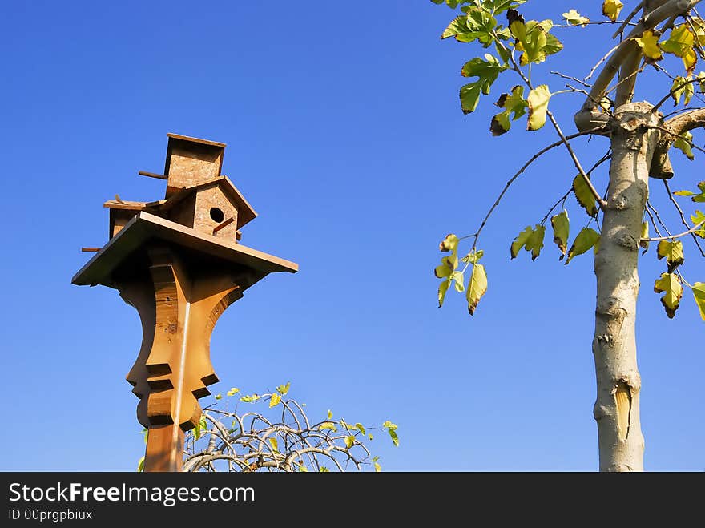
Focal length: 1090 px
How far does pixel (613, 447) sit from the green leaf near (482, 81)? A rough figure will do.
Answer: 1.1 meters.
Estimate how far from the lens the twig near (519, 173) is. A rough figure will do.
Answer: 3.1 meters.
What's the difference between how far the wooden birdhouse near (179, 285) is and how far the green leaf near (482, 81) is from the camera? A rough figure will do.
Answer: 0.8 meters.
